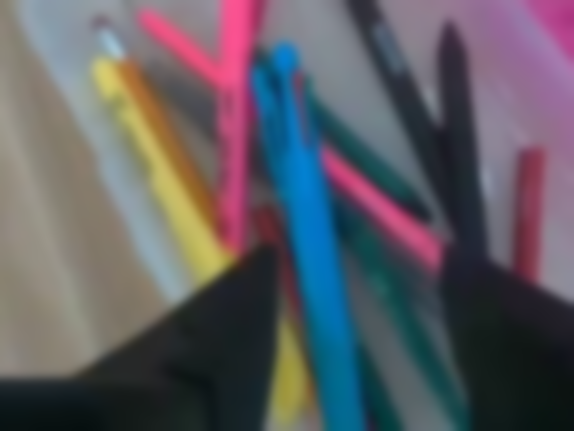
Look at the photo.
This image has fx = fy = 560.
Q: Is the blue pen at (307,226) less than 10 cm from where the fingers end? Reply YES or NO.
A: YES
